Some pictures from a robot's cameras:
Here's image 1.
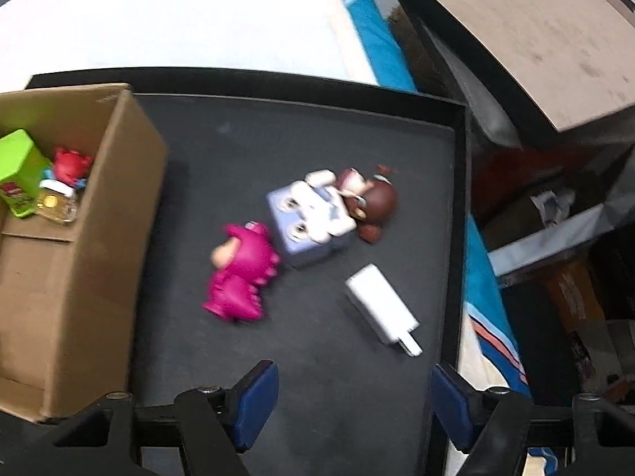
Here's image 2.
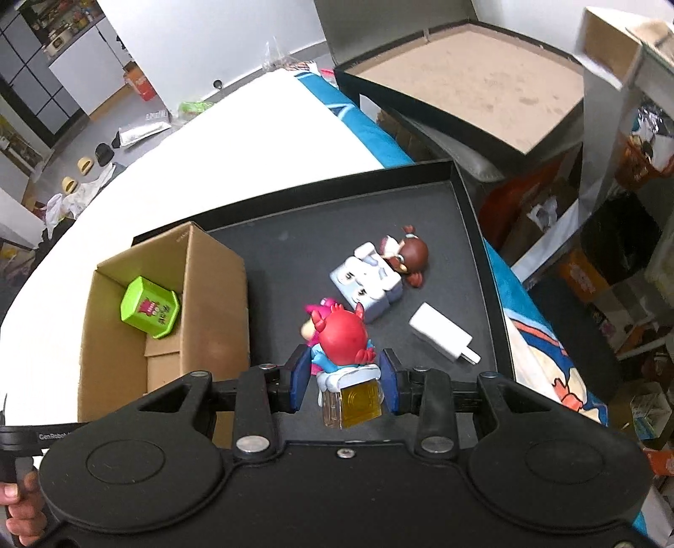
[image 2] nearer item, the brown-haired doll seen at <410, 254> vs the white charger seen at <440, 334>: The white charger
